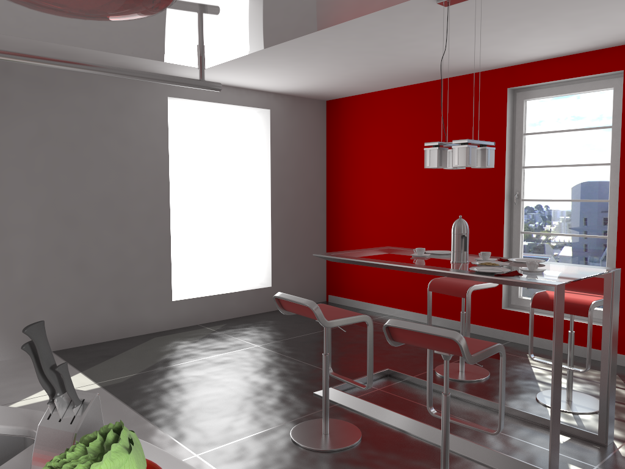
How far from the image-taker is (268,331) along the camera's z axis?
5568mm

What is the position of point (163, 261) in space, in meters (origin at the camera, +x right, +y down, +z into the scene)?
(-1.54, 0.28, 5.57)

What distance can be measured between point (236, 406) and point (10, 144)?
2.96 metres

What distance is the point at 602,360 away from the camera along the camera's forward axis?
120 inches

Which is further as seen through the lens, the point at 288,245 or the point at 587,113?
the point at 288,245

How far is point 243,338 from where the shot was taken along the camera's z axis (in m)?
5.31

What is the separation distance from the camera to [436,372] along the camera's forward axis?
169 inches

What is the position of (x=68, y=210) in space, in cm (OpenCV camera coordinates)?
(-222, -21, 493)

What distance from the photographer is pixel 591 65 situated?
4524mm

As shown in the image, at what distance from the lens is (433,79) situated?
5.66m

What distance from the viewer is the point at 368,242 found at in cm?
651

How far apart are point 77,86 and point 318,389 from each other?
11.3 ft

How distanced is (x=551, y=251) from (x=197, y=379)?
3333mm

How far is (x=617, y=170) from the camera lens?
4.51m

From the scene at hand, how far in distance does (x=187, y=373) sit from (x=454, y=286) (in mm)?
2196

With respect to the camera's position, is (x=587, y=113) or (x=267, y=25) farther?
(x=587, y=113)

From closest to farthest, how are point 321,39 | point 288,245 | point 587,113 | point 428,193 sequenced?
point 321,39 → point 587,113 → point 428,193 → point 288,245

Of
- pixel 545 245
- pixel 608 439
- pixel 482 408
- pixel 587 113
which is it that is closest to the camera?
pixel 608 439

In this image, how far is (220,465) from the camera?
2841 millimetres

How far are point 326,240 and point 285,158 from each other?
1234mm

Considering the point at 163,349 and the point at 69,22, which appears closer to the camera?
the point at 69,22

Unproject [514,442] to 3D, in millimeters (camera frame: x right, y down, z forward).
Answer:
(1155, 1190, 3098)

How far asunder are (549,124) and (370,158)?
2102 mm
